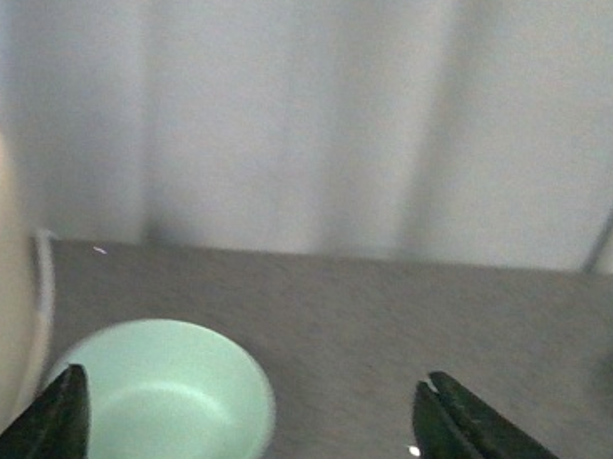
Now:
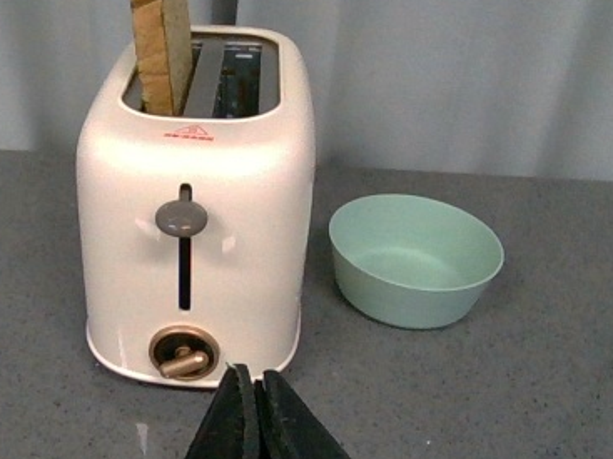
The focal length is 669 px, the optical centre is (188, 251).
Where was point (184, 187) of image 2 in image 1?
out of view
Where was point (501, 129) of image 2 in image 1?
[340, 206]
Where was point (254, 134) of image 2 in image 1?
out of view
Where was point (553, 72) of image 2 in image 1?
[396, 145]
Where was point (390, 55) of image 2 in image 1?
[194, 120]
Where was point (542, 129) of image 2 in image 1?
[388, 207]
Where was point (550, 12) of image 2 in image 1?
[385, 76]
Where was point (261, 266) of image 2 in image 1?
out of view
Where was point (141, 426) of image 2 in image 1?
out of view
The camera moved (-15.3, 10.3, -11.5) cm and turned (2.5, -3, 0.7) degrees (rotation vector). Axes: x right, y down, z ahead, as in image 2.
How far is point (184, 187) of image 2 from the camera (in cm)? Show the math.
In image 1: out of view, so can't triangulate
Depth ≈ 31.2 cm
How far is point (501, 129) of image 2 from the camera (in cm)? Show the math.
In image 1: (340, 206)
Lens distortion: small
Without the rotation = (340, 206) rotated by (-2.5, 3, -0.7) degrees = (377, 233)
Disparity in x = 377 - 501 = -124 px
Pixels from centre = 377 - 188 = 189 px
Depth = (focal length * move right - pixels from centre * move ahead) / disparity = (669 * (-15.3) - 189 * (-11.5)) / (-124) = (-10235.7 - (-2173.5)) / (-124) = -8062.2 / (-124) = 65.0 cm
